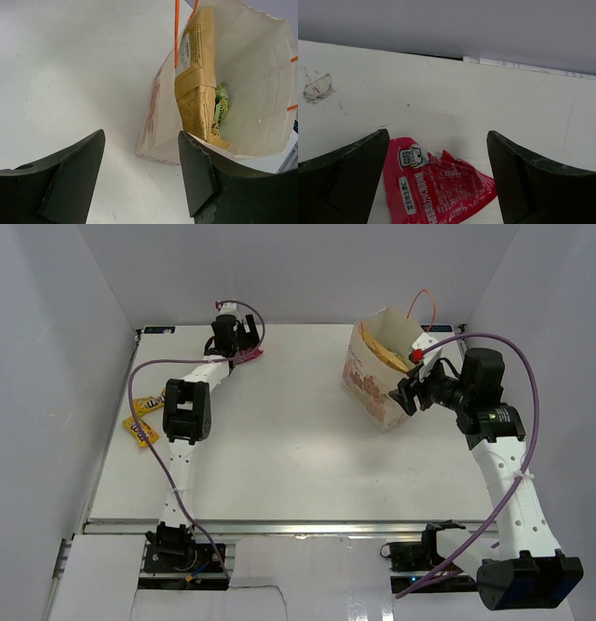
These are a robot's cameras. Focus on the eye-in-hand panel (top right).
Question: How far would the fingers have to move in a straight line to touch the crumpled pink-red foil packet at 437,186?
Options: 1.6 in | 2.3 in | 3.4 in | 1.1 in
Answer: 1.6 in

